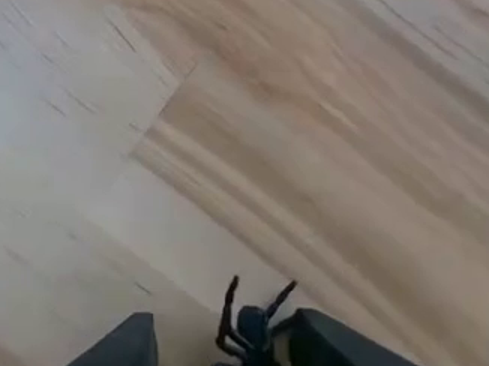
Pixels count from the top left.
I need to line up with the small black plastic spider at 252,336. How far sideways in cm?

0.3 centimeters to the right.

